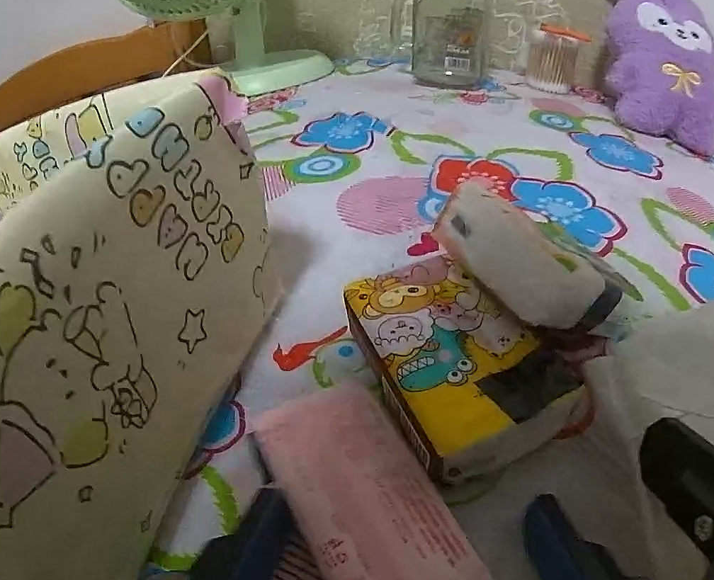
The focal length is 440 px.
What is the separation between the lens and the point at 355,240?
8.33 inches

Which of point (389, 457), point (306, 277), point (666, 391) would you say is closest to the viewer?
point (666, 391)

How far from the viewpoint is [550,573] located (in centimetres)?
8.1

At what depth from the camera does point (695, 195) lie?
26.0cm

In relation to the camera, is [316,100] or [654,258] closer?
[654,258]

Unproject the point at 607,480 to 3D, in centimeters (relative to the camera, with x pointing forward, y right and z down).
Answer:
(11.2, 7.9, 5.7)

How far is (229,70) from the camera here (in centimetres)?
48.3

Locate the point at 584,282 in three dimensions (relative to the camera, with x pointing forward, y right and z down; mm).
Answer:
(111, 63, -5)

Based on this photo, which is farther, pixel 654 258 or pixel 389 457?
pixel 654 258

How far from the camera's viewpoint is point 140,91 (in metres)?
0.127

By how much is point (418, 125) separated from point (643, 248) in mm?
195

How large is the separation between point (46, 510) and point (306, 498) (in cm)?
6.9

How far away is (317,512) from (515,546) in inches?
2.24

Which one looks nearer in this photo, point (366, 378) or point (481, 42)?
point (366, 378)

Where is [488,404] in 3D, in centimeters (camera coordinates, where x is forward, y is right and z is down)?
(11.1, 3.5, 3.0)

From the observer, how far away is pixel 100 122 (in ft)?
0.443

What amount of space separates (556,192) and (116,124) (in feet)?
0.766

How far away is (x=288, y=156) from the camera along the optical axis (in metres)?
0.297

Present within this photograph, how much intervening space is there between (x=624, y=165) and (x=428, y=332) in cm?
26.5

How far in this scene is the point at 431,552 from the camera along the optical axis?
9.6 cm

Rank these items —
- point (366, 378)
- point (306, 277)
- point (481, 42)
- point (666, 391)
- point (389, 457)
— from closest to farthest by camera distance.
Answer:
1. point (666, 391)
2. point (389, 457)
3. point (366, 378)
4. point (306, 277)
5. point (481, 42)

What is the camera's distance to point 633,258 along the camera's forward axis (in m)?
0.196

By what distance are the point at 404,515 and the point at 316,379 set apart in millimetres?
61
